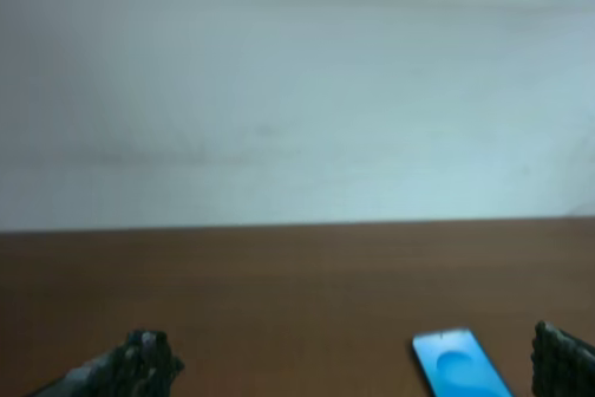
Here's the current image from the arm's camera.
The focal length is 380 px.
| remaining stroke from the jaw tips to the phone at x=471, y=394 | 192 millimeters |
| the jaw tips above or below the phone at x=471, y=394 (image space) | above |
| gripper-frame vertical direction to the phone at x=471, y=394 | down |
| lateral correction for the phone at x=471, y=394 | right |
